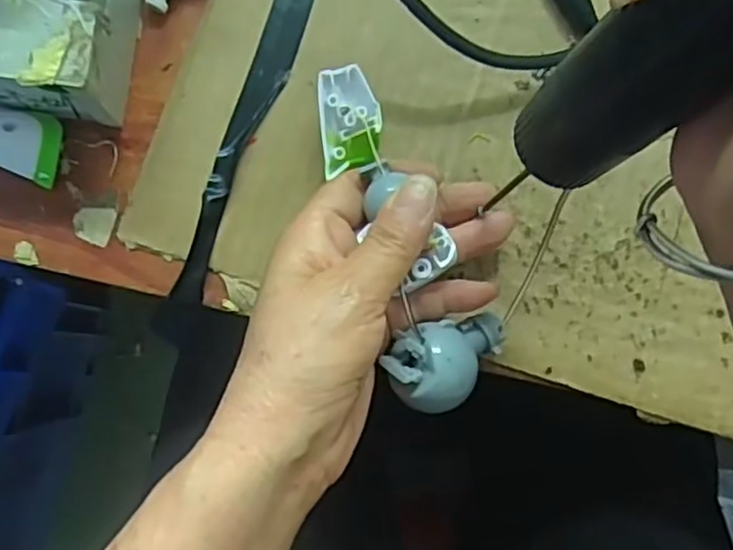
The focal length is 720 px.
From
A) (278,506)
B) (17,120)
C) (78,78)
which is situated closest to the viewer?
(278,506)

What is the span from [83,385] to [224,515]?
836mm

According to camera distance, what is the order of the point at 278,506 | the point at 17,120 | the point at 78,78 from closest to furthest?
the point at 278,506, the point at 78,78, the point at 17,120

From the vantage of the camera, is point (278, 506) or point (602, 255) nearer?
point (278, 506)

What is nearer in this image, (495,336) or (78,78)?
(78,78)

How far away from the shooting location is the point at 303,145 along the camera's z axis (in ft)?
1.039

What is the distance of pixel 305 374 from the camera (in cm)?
23.5

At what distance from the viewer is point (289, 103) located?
0.317 m

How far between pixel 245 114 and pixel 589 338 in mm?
182

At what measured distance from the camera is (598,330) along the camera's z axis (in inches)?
12.64

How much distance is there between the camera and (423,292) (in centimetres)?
29.4

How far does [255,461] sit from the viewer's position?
0.231m

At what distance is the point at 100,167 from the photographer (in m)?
0.314

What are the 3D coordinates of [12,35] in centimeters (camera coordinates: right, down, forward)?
(-13.1, -8.9, 26.5)

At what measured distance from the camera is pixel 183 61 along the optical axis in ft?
1.046

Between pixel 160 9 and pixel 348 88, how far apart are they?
0.307ft

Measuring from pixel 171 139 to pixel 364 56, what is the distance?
0.307 ft

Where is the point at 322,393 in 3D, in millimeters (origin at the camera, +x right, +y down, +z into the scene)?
(-15, 39, 237)

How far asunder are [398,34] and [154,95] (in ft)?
0.370

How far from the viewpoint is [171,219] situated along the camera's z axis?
311 mm

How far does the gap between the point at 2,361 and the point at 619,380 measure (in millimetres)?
532

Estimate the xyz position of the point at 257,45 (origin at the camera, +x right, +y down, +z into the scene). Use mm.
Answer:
(-48, -102, 316)
